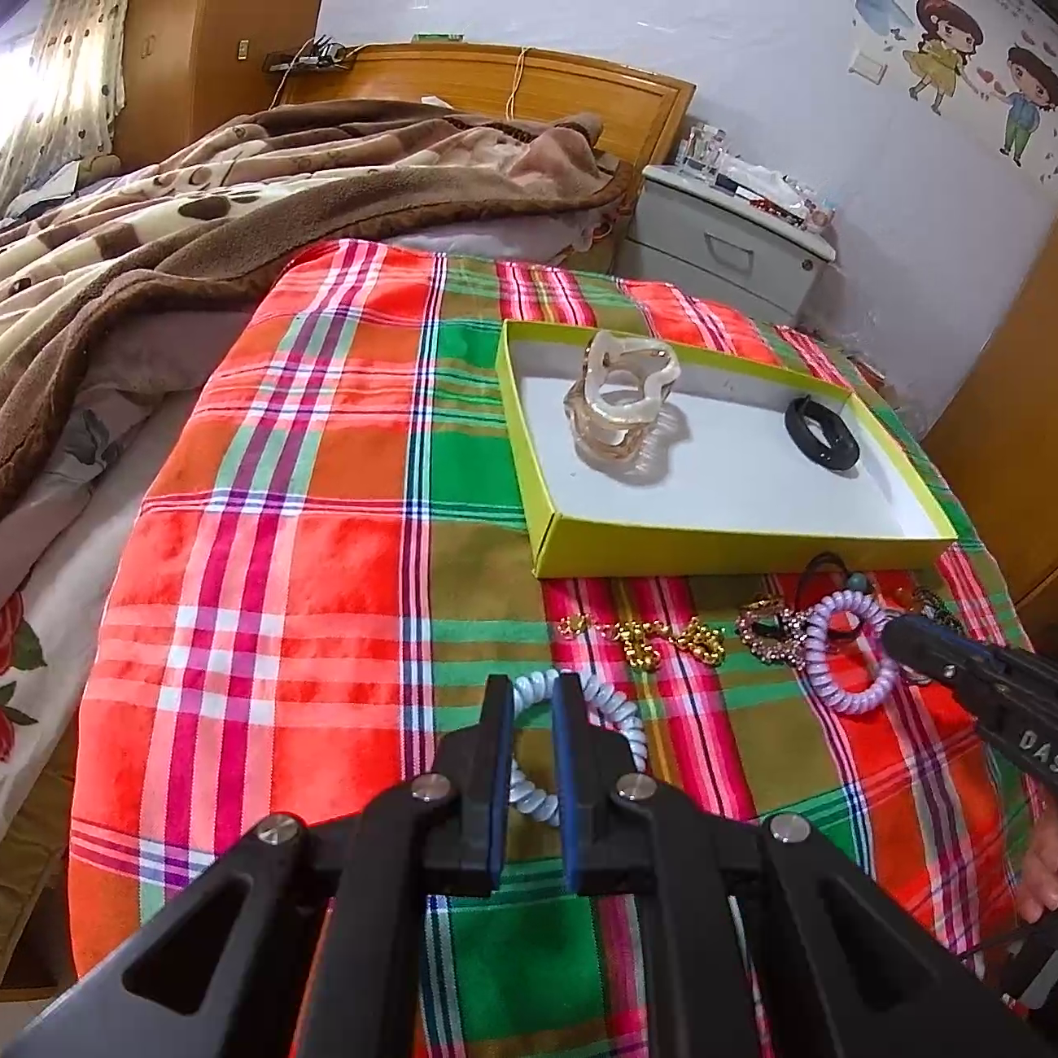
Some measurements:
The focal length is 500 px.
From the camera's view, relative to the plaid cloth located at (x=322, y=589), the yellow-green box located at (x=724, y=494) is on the right.
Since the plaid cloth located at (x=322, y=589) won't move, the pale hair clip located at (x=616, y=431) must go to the left in the image to meet it.
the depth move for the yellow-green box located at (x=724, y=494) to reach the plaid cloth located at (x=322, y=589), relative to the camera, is closer
